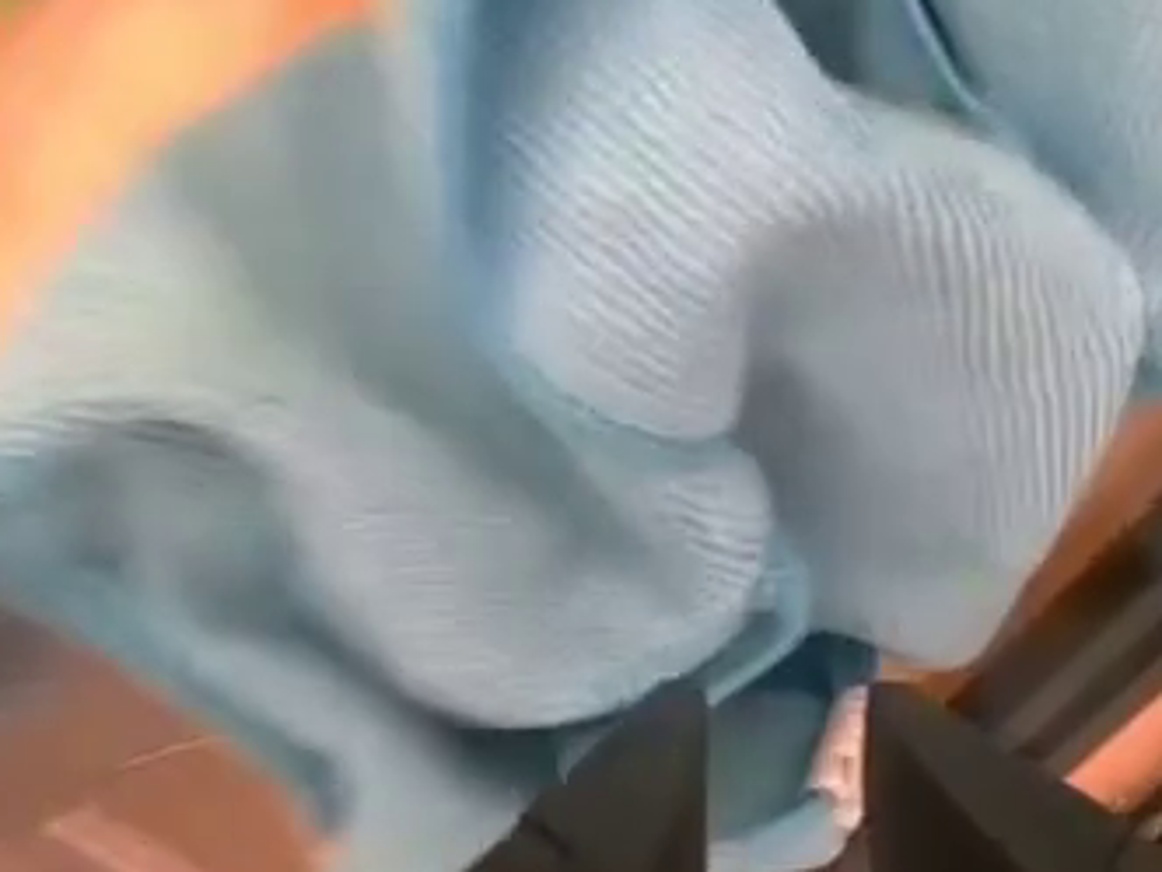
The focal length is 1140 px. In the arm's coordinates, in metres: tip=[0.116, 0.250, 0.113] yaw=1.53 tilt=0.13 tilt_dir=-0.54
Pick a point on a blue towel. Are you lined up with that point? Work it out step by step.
Blue towel: pixel (785, 712)
Going straight down, the gripper lands at: (784, 518)
Error right in the image: about 0.002 m
Error up in the image: about -0.037 m
Image right, in the arm's axes = (cos(yaw), sin(yaw)) = (cos(1.53), sin(1.53)) = (0.041, 0.999)
Image up, in the arm's axes = (-sin(yaw), cos(yaw)) = (-0.999, 0.041)
Move = error right * image right + error up * image up = 0.002 * (0.041, 0.999) + (-0.037) * (-0.999, 0.041) = (0.037, 0.000) m
Target = tip + move = (0.116, 0.250) + (0.037, 0.000) = (0.153, 0.250) m
Length of the move = sqrt(0.037^2 + 0.000^2) = 0.037 m
Lined up (within 0.02 m)? 0.037 >= 0.02, so no
